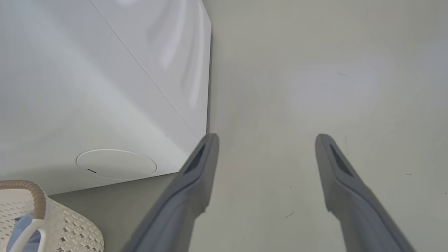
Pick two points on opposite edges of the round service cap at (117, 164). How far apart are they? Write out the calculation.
Physical span ≈ 10.5 cm
Edge pixels: (78, 156), (153, 172)
Span in the image = sqrt((153 - 78)^2 + (172 - 156)^2) = 77 px
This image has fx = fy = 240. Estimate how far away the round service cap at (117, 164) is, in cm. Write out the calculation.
Depth = focal length * physical span / span in the image = 240 * 10.5 / 77 = 32.7 cm
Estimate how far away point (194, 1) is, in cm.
52.1
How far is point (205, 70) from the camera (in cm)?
49.9
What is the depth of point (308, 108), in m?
0.429
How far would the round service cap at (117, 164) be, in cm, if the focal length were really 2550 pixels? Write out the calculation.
Depth = focal length * physical span / span in the image = 2550 * 10.5 / 77 = 347.7 cm
